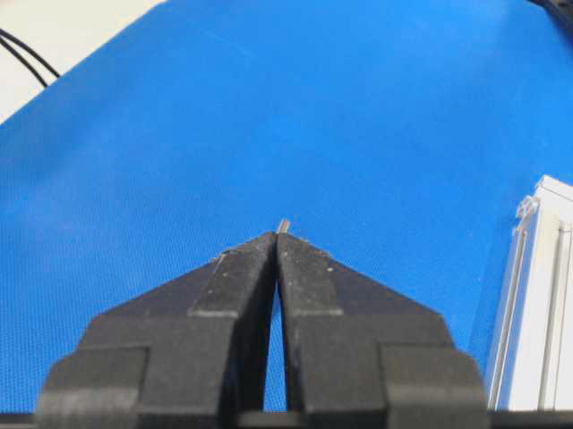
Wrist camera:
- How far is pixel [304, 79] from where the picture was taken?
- approximately 38.0 cm
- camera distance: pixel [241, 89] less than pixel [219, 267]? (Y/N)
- N
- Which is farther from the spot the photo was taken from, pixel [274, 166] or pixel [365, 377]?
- pixel [274, 166]
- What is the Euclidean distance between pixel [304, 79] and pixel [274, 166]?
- approximately 8.7 cm
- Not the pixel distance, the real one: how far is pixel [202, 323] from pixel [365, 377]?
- approximately 2.3 cm
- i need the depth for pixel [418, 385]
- approximately 6.7 cm
